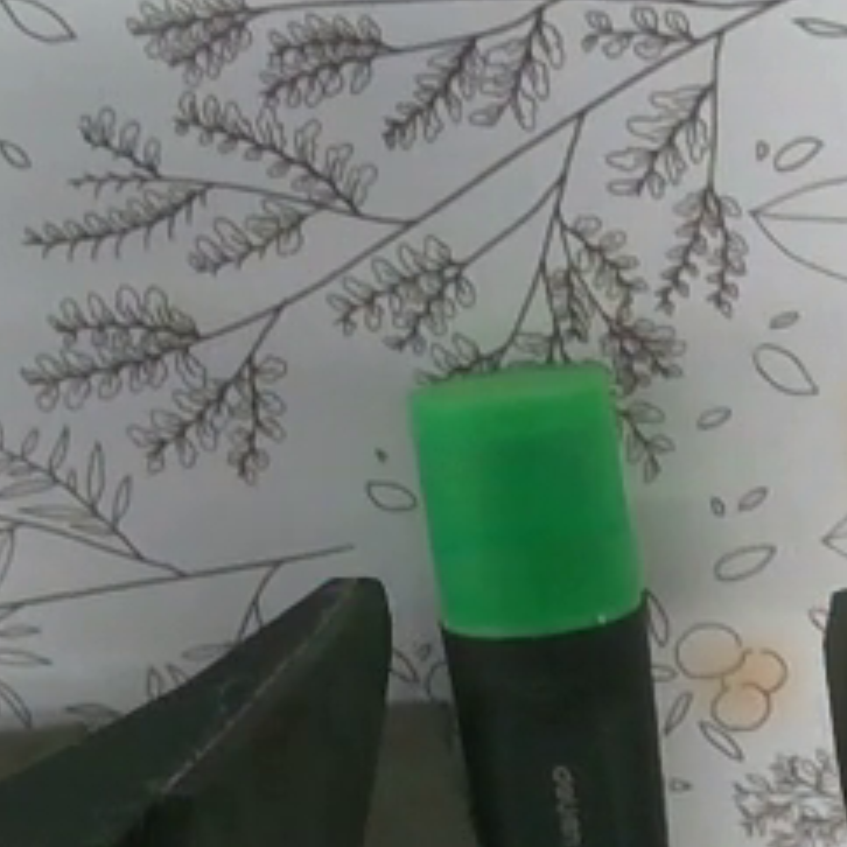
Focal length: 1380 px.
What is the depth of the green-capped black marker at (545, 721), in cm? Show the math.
Actual size ≈ 2.6 cm
Opposite edges: (463, 734), (653, 705)
Size in pixels = √((653 - 463)² + (734 - 705)²) = 192 px
Depth = focal length · actual size / size in pixels = 1380 · 2.6 / 192 = 18.7 cm
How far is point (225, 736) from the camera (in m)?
0.10
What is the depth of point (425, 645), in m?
0.20
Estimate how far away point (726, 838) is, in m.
0.20
